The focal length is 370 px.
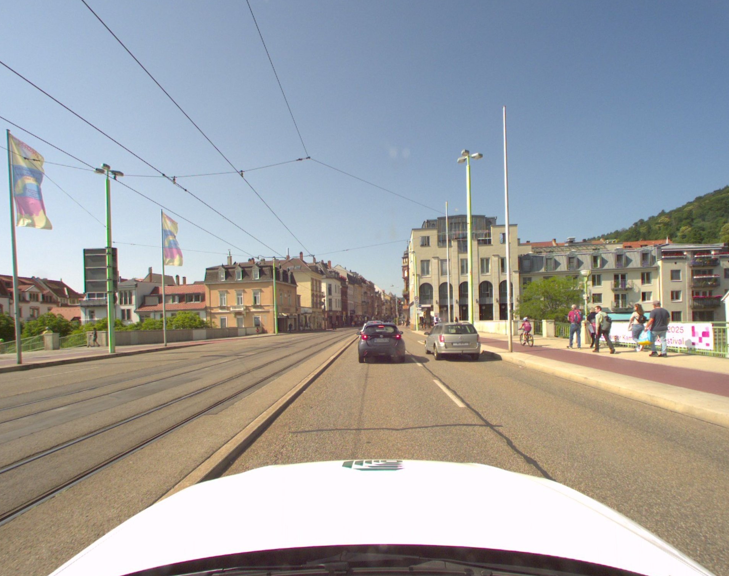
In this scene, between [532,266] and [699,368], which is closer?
[699,368]

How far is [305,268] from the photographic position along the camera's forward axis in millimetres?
77429

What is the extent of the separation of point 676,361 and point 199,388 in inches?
493

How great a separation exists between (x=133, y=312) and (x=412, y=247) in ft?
151

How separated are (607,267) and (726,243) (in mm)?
16288

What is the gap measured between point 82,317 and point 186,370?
2535 inches

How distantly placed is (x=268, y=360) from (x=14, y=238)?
1242 cm

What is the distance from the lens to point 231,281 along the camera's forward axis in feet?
189

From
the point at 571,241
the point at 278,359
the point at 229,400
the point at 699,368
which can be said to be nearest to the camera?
the point at 229,400

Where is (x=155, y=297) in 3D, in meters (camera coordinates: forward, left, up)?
(60.84, 34.35, -1.74)

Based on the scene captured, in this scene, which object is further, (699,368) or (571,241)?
(571,241)

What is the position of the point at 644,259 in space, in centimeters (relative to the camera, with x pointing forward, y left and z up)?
(5101, -3840, 375)

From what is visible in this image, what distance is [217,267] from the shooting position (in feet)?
197

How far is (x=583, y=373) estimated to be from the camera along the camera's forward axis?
873 cm

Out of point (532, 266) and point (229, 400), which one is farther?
point (532, 266)

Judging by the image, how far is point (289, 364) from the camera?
42.3 ft

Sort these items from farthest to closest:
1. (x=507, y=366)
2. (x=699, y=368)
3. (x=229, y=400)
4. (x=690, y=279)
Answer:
(x=690, y=279) → (x=507, y=366) → (x=699, y=368) → (x=229, y=400)

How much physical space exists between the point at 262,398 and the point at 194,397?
163 cm

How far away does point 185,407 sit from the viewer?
20.9ft

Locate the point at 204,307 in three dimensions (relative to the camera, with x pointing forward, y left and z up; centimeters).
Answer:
(5821, 2515, -319)

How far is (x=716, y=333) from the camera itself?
1082 cm

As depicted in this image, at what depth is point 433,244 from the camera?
5426cm

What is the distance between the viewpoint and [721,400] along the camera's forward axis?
563 cm
